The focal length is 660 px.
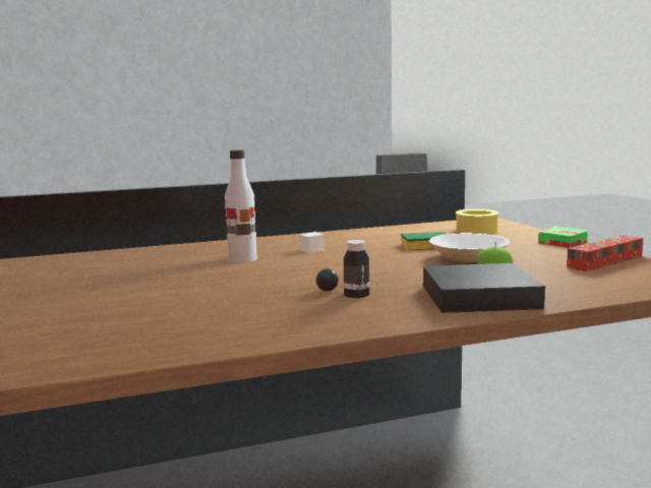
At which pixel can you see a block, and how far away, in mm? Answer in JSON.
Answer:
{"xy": [311, 242], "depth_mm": 1444}

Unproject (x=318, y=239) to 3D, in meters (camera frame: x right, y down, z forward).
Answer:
(-0.015, -0.010, 1.454)

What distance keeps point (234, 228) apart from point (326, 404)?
847 millimetres

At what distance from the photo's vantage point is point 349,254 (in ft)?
3.561

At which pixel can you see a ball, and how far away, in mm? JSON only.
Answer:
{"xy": [327, 280], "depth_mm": 1115}

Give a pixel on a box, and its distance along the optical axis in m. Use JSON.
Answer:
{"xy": [482, 288], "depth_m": 0.996}

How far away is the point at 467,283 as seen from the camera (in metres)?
1.026

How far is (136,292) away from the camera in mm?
1163

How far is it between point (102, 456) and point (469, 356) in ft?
4.691

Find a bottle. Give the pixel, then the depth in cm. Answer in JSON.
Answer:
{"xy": [356, 269], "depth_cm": 108.1}

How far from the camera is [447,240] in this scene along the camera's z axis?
4.623ft

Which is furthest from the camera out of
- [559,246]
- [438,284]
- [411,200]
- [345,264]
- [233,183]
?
[411,200]

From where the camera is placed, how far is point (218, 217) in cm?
178.7

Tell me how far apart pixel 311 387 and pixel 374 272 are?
82.1 centimetres

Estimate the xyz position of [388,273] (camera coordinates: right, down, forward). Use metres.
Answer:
(0.119, 0.057, 1.245)

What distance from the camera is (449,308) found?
1.000 m

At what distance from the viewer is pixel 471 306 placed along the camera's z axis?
39.39 inches

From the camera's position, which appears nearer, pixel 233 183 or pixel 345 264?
pixel 345 264

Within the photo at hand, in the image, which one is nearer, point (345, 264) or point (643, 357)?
point (345, 264)

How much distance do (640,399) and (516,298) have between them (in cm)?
147.2

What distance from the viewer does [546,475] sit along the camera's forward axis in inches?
68.95
